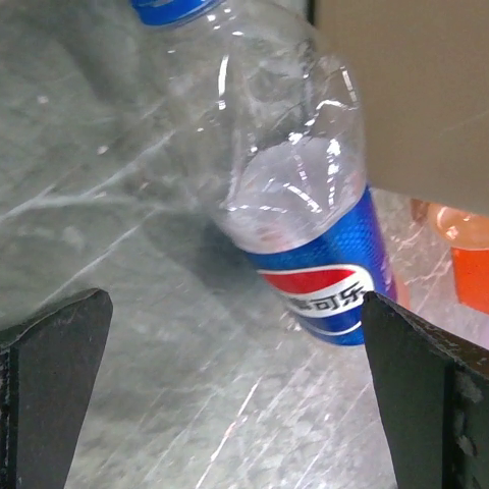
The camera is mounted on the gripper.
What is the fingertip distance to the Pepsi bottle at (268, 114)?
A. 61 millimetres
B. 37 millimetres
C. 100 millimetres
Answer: A.
